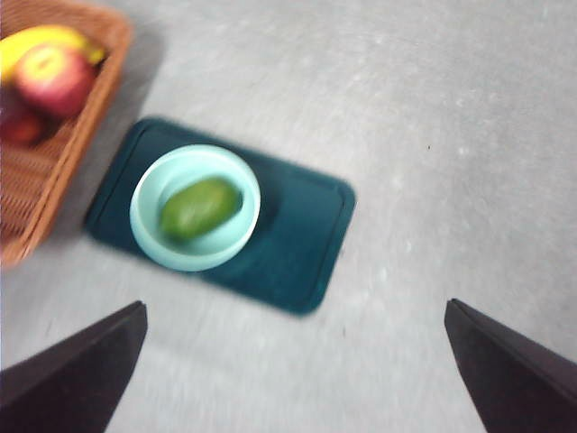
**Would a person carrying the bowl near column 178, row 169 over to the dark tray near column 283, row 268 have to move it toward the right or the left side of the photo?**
right

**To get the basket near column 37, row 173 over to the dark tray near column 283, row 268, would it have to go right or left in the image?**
right

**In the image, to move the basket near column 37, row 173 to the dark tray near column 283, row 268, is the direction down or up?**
down

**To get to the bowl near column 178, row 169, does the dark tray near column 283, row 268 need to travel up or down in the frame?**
up

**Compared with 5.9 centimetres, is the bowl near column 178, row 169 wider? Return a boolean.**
true

